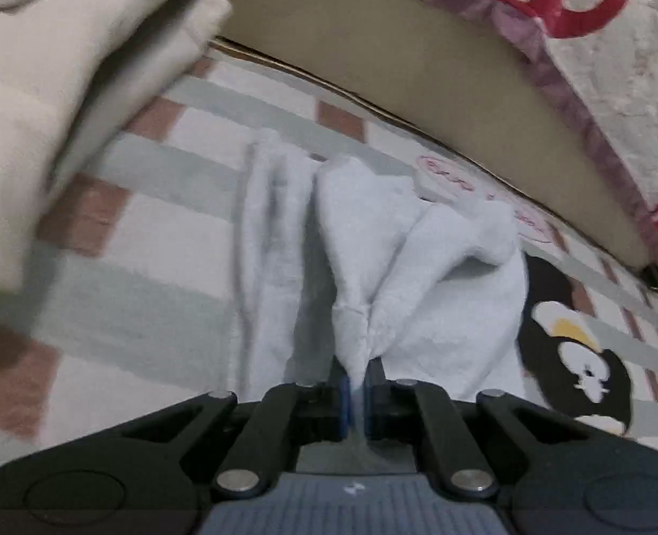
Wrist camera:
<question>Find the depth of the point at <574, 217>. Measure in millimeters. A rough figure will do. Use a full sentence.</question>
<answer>Measured from the camera, the point at <574, 217> is 655 mm away.</answer>
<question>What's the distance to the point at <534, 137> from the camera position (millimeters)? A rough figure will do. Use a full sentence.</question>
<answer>Relative to the camera, the point at <534, 137> sits at a depth of 547 mm.</answer>
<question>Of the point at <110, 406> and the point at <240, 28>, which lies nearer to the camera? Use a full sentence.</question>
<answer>Between the point at <110, 406> and the point at <240, 28>, the lens is nearest to the point at <110, 406>.</answer>
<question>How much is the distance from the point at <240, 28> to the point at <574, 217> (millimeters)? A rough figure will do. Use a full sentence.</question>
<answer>From the point at <240, 28> to the point at <574, 217> it is 660 mm.</answer>
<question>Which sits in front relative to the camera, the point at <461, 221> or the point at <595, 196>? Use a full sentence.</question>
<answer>Of the point at <461, 221> and the point at <595, 196>, the lower depth value goes to the point at <461, 221>.</answer>
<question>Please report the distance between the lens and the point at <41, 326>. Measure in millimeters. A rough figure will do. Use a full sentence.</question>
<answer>The camera is separated from the point at <41, 326> by 174 mm.</answer>
